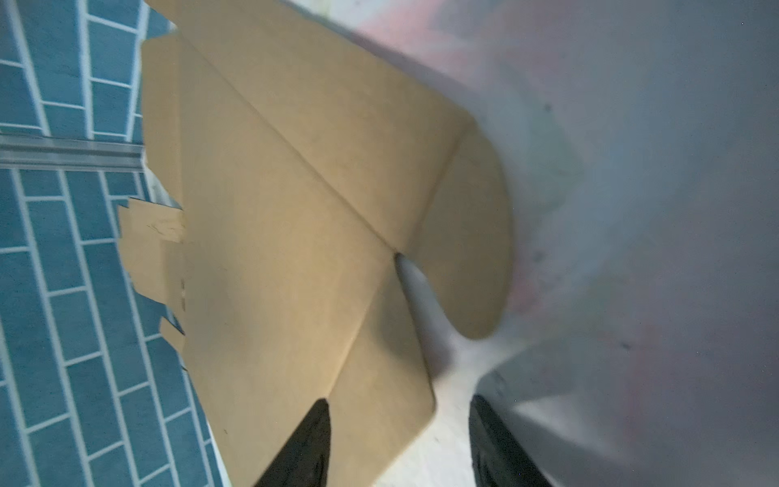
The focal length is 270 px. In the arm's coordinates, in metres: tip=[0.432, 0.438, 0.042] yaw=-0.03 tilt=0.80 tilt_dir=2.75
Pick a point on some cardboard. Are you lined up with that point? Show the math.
Cardboard: at (323, 168)
Spot straight below the gripper: (426, 384)
Gap right in the image: about -0.055 m
Gap up in the image: about 0.078 m
Image right, in the arm's axes = (cos(yaw), sin(yaw)) = (cos(-0.03), sin(-0.03)) = (1.000, -0.030)
Image up, in the arm's axes = (-sin(yaw), cos(yaw)) = (0.030, 1.000)
Move = gap right * image right + gap up * image up = -0.055 * (1.000, -0.030) + 0.078 * (0.030, 1.000) = (-0.053, 0.080) m
Goal = tip + move = (0.432, 0.438) + (-0.053, 0.080) = (0.379, 0.518) m
Length of the move = sqrt((-0.053)^2 + 0.080^2) = 0.096 m
Lined up (within 0.02 m)? 0.096 >= 0.02, so no
